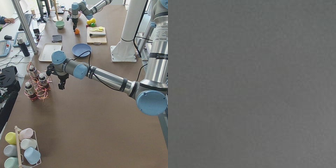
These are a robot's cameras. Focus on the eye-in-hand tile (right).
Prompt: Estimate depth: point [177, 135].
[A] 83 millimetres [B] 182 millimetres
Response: [B] 182 millimetres

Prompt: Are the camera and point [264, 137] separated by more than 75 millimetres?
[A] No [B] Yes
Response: [B] Yes

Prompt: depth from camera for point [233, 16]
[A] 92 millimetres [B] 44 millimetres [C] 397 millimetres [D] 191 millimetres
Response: [D] 191 millimetres

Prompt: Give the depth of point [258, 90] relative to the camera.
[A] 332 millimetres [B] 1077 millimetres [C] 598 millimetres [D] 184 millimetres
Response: [D] 184 millimetres

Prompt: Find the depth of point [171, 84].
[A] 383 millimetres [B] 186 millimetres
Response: [B] 186 millimetres

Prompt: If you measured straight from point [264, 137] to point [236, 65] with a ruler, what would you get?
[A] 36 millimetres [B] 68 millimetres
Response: [A] 36 millimetres

